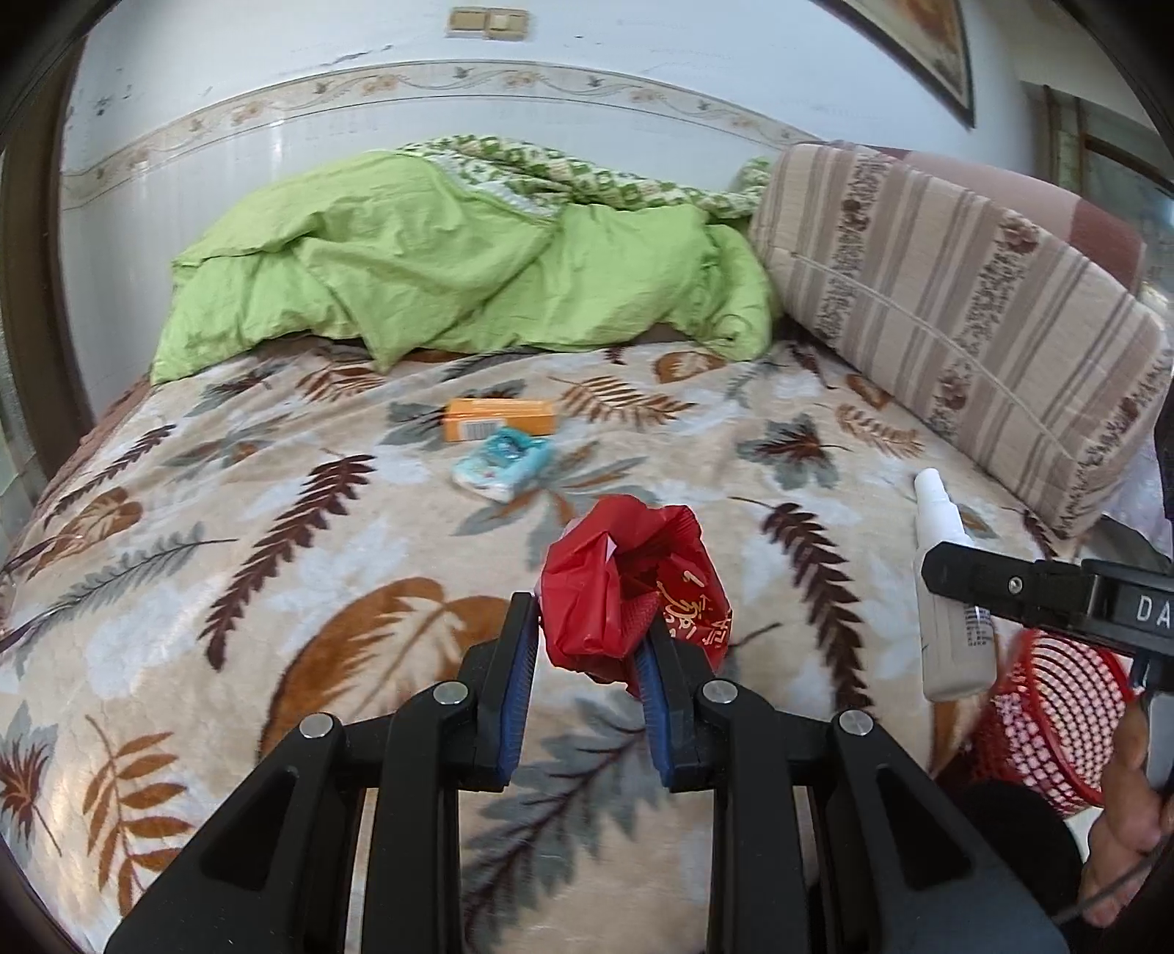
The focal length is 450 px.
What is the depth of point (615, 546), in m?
0.10
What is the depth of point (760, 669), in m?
0.22
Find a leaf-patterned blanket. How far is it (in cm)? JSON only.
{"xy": [294, 558], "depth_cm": 25.9}
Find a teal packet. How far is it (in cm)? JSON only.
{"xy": [503, 463], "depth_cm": 35.2}
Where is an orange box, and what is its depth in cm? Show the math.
Location: (500, 419)
Edge pixels: (440, 421), (555, 416)
Apparent span = √((555 - 440)² + (421 - 416)²) = 115 px
Actual span ≈ 10.7 cm
Depth = focal length · actual span / apparent span = 450 · 10.7 / 115 = 41.9 cm
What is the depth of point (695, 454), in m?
0.42
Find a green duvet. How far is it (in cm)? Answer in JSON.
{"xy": [456, 257], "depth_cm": 55.5}
